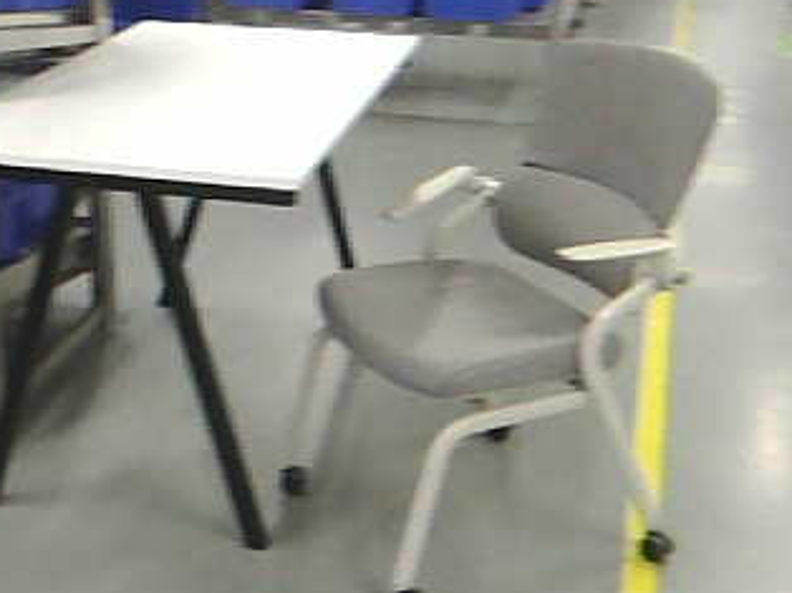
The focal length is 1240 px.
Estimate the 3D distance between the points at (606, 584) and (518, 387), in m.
0.491
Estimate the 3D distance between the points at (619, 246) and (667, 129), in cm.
22.3
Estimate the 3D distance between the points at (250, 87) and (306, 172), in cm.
53.3
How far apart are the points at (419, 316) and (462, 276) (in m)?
0.188
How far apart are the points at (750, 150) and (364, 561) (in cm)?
97.1
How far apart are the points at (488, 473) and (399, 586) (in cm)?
30.2
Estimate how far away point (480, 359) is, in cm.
199.3
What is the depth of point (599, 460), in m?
2.592
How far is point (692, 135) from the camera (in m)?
2.177
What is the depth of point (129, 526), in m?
2.331
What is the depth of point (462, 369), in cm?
200.1
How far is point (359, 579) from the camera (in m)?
2.242
